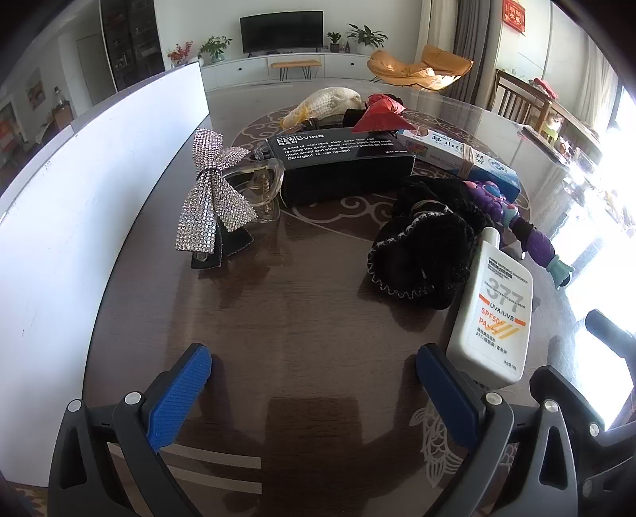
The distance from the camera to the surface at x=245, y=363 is four inches.
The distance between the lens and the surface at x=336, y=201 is seven inches.
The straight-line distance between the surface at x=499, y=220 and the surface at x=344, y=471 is eight inches.
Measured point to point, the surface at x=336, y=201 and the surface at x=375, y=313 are four inches apart.
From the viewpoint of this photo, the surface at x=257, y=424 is four inches away.
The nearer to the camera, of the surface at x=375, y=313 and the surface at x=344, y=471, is the surface at x=344, y=471.
